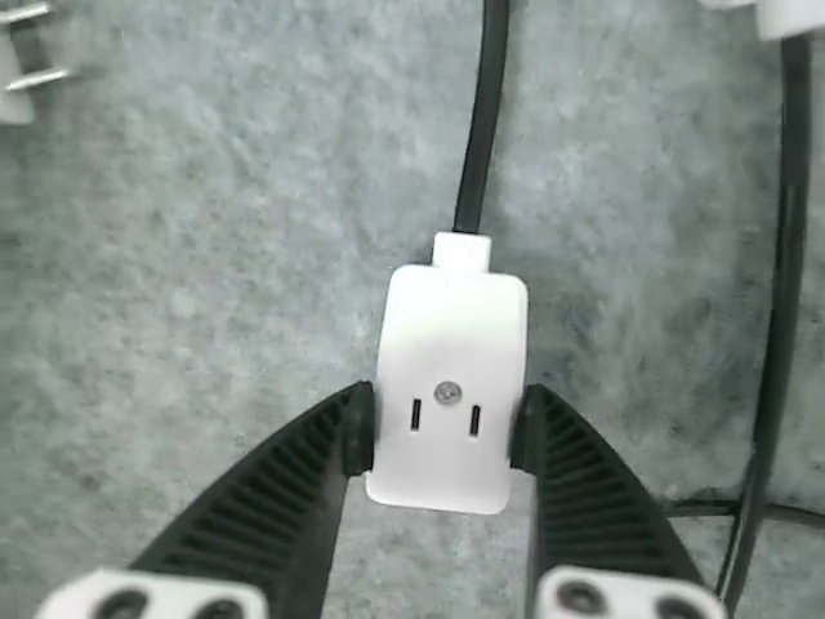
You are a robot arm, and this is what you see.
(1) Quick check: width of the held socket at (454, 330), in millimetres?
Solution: 30 mm.
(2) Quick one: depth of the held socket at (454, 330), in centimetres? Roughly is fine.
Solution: 12 cm.
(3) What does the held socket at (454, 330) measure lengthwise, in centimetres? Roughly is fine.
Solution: 6 cm.
